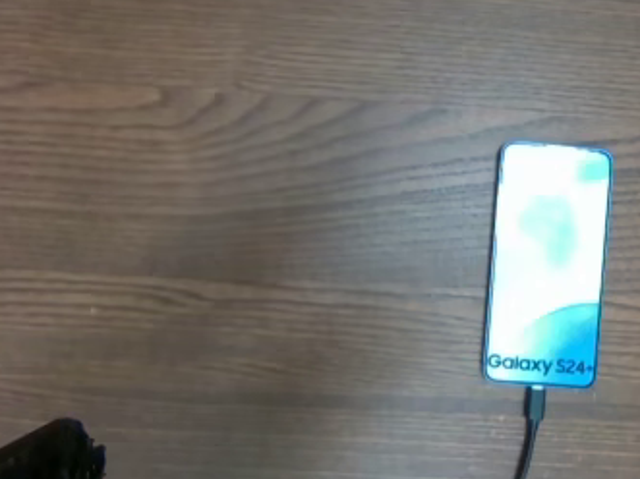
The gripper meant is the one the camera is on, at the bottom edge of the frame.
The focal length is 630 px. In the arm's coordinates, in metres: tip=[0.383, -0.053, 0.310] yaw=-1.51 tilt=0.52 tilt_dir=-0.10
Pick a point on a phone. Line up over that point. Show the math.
Phone: at (552, 194)
Going straight down, the gripper lands at: (355, 311)
Gap right in the image ≈ 0.128 m
Gap up in the image ≈ 0.078 m
Image right, in the arm's axes = (cos(yaw), sin(yaw)) = (cos(-1.51), sin(-1.51)) = (0.061, -0.998)
Image up, in the arm's axes = (-sin(yaw), cos(yaw)) = (0.998, 0.061)
Move = gap right × image right + gap up × image up = 0.128 × (0.061, -0.998) + 0.078 × (0.998, 0.061) = (0.086, -0.123) m
Target = tip + move = (0.383, -0.053) + (0.086, -0.123) = (0.469, -0.176) m
Distance to move = √(0.086² + (-0.123)²) = 0.150 m
Lined up before the move (within 0.02 m)? 0.150 ≥ 0.02, so no
